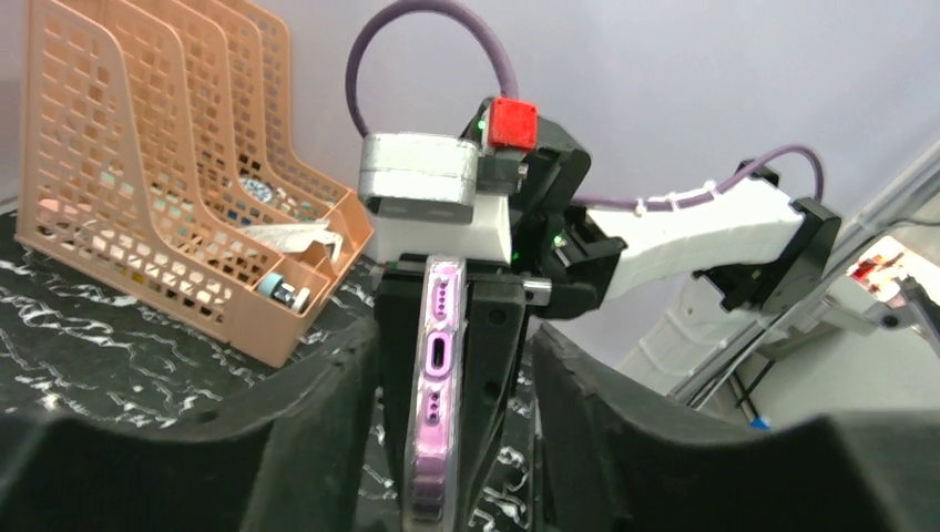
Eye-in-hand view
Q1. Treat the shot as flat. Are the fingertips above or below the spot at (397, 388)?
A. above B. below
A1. A.

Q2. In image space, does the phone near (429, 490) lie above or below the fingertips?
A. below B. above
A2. A.

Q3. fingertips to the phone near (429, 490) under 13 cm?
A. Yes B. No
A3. A.

